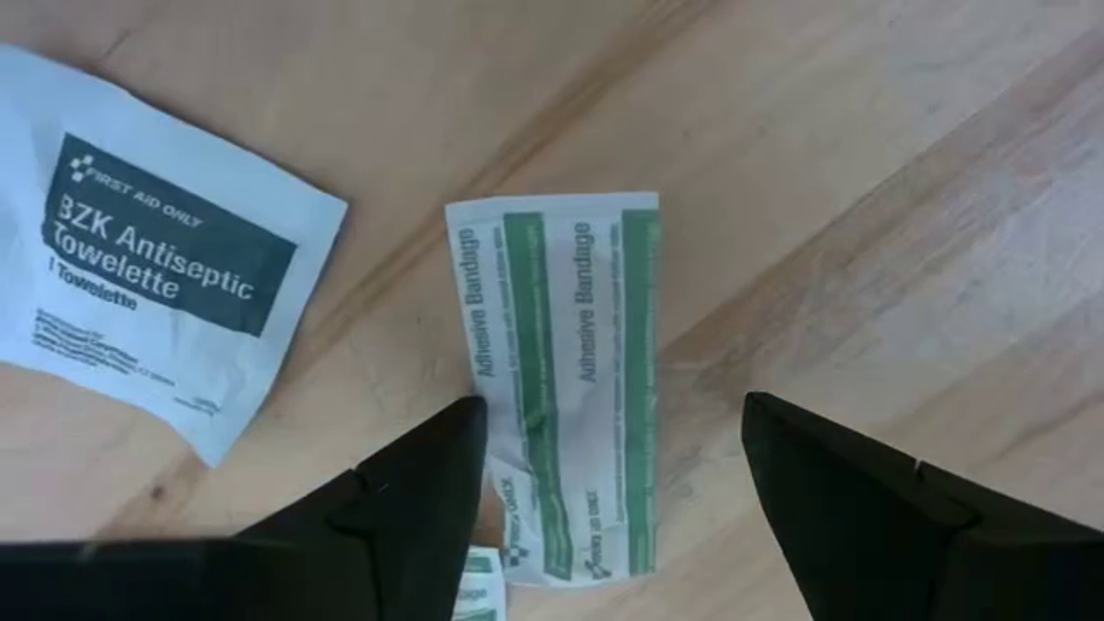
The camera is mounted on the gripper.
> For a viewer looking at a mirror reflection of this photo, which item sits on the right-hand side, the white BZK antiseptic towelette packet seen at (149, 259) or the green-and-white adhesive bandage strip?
The white BZK antiseptic towelette packet
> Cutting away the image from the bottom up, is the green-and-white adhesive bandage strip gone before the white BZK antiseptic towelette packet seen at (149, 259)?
Yes
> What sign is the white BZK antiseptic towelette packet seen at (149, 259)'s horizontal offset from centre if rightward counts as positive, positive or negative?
Negative
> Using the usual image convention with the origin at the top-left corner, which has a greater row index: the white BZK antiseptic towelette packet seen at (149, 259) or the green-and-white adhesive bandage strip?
The green-and-white adhesive bandage strip
